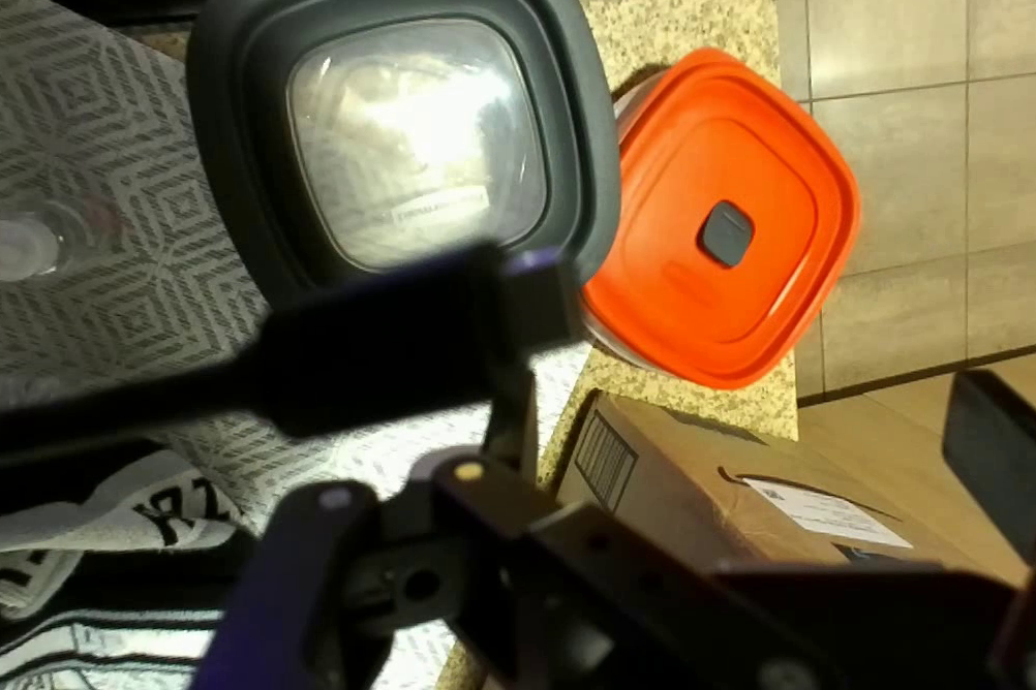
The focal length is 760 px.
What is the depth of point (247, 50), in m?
0.313
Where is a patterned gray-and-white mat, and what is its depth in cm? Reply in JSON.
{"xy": [49, 81], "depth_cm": 37.4}
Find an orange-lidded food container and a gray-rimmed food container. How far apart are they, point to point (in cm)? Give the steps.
Orange-lidded food container: pixel (700, 164), depth ~ 40.9 cm
Gray-rimmed food container: pixel (406, 144), depth ~ 34.8 cm
Difference in the image plane ~ 14.3 cm
Depth difference = 40.9 - 34.8 = 6.1 cm
Total distance = sqrt(difference in the image plane**2 + depth difference**2) = sqrt(14.3**2 + 6.1**2) = 15.5 cm
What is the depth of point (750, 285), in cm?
44.1
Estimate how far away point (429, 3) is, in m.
0.333
